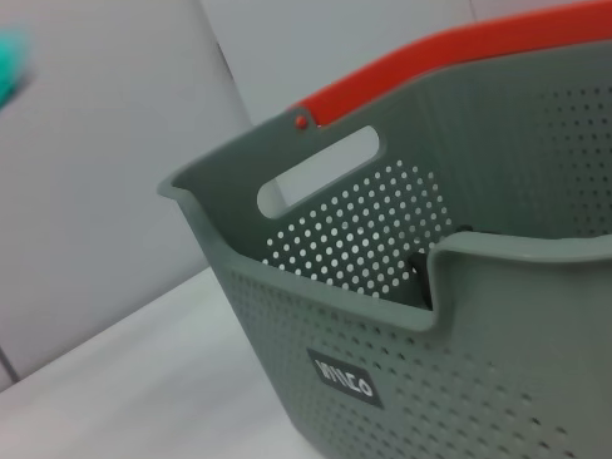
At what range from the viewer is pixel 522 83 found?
0.517 metres

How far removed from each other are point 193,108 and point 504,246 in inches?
27.85

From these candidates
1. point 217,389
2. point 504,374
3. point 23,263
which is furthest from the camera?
point 23,263

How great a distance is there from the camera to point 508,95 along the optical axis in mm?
530

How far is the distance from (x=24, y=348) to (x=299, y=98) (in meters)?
0.404

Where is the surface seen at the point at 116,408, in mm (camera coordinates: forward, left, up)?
(671, 167, -157)

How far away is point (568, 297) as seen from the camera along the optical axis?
0.697 ft

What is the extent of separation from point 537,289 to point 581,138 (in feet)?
1.036

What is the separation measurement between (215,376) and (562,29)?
38.6 cm

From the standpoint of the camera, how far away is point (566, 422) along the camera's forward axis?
246 millimetres

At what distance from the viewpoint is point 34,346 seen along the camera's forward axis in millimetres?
839

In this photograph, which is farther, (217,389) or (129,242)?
(129,242)

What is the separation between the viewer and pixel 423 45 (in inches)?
22.05

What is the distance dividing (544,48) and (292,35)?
32.0 cm

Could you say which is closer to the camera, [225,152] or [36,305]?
[225,152]

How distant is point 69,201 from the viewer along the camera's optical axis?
2.734 feet

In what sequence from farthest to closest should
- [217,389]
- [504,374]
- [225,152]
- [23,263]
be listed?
[23,263], [217,389], [225,152], [504,374]

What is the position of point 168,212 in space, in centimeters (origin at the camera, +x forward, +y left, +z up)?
(88.9, 16.1, 2.0)

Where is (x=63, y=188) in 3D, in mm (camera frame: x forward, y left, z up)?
(828, 264, 44)

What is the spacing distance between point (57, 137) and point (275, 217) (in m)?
0.384

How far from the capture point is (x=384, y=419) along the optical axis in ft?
1.152

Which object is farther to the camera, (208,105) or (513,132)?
(208,105)

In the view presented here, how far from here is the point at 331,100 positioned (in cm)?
54.8
